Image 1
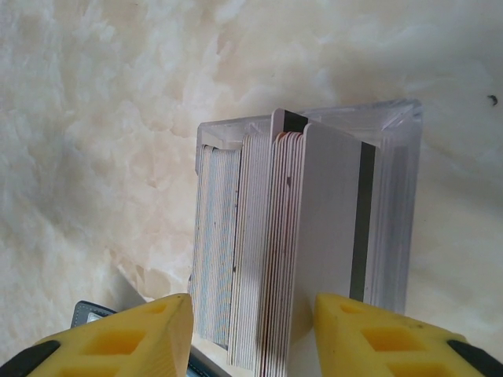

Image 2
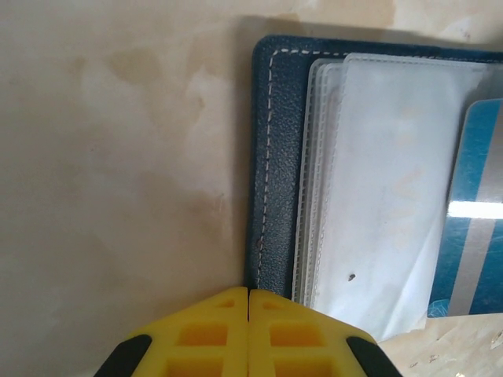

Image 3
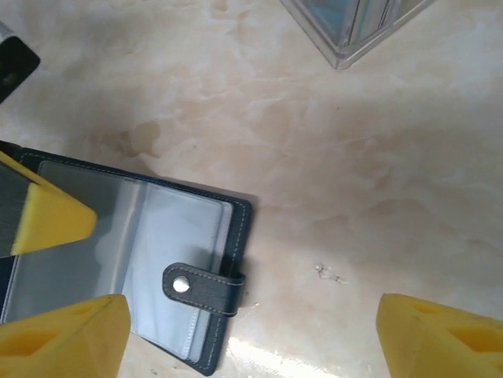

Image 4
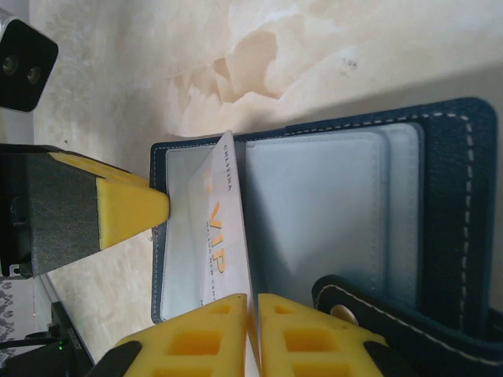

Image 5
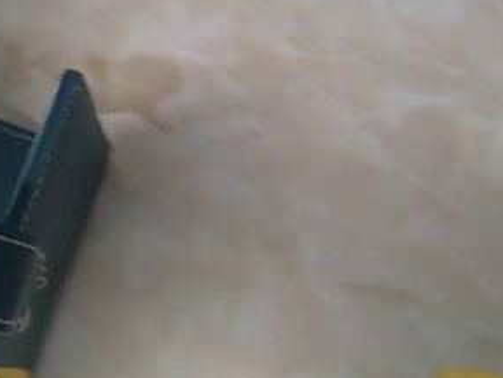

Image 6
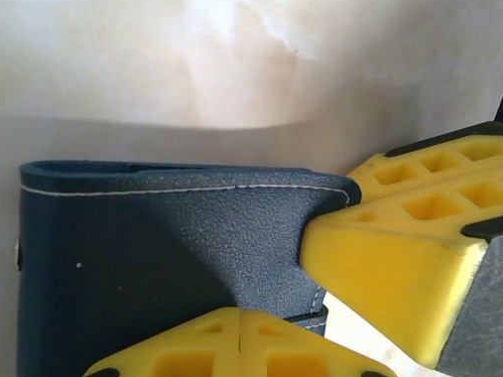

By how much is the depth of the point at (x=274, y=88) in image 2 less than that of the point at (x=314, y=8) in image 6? 1.0 inches.
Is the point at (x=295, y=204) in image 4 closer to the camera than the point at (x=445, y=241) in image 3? Yes.
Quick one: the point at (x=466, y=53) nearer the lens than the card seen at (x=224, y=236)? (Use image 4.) Yes.
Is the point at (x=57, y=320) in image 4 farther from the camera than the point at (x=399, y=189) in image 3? Yes.
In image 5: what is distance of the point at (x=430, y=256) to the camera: About 8.5 inches.
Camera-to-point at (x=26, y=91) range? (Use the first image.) About 13.7 inches.
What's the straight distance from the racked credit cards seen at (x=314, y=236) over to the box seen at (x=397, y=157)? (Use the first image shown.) About 3.1 inches.
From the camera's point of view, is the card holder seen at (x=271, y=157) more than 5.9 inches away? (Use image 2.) No.
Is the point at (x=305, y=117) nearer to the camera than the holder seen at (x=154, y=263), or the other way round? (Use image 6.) The holder seen at (x=154, y=263).
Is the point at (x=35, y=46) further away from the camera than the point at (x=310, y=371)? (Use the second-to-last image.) Yes.
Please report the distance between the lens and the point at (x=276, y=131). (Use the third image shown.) About 7.2 inches.
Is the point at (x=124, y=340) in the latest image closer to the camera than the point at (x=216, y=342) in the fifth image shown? Yes.
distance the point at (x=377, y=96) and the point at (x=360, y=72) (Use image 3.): About 0.7 inches.
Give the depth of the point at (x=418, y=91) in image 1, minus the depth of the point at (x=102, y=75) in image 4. -4.3 inches.
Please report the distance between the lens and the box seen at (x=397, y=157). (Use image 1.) About 5.8 inches.
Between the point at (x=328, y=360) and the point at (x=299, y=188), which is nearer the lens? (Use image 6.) The point at (x=328, y=360).
